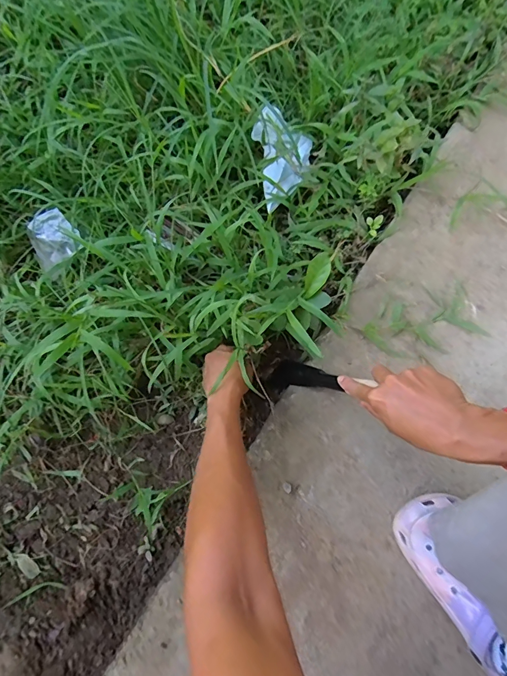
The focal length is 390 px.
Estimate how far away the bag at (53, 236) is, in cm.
59.4
